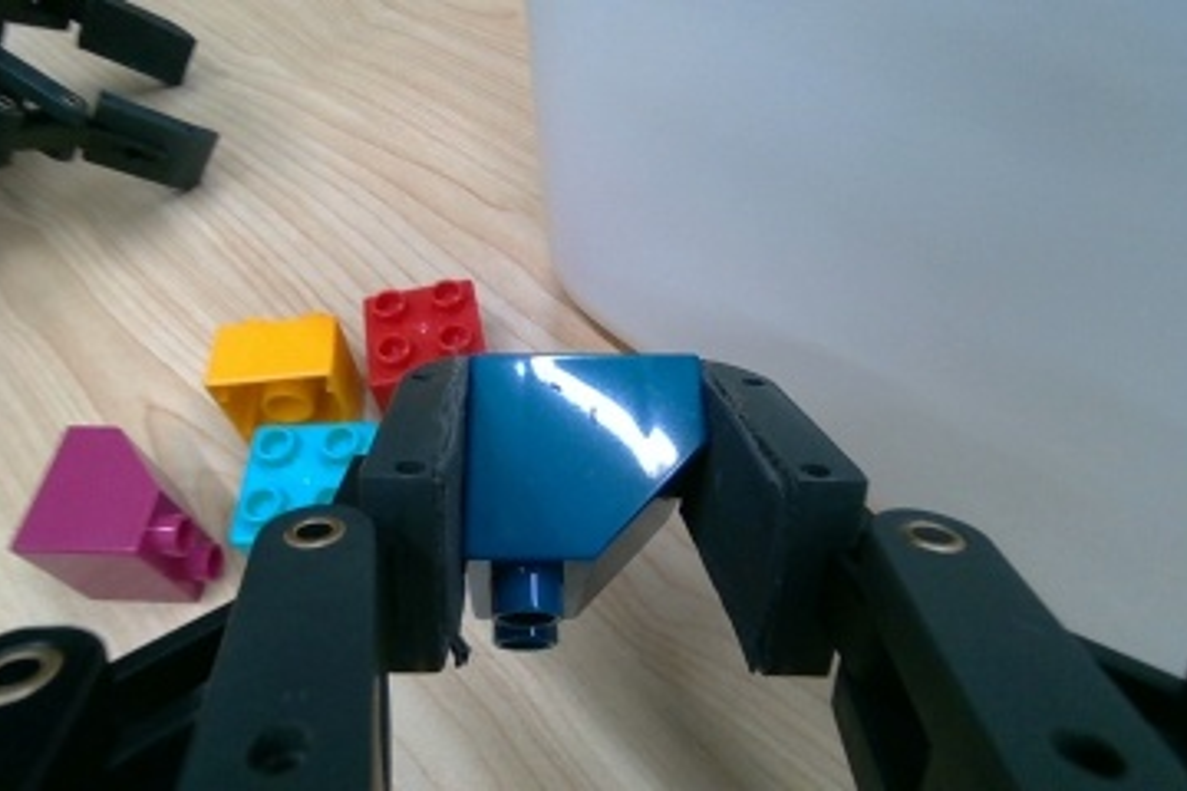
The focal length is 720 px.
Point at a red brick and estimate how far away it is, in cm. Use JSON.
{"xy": [423, 331], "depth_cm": 19.3}
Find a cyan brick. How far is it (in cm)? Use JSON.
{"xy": [295, 472], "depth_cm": 17.0}
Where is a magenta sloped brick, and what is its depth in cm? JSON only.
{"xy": [110, 515], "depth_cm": 15.4}
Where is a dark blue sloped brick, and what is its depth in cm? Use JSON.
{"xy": [568, 449], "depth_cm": 9.5}
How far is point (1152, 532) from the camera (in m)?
0.11
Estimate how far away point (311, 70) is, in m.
0.31
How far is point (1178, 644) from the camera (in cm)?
12.5
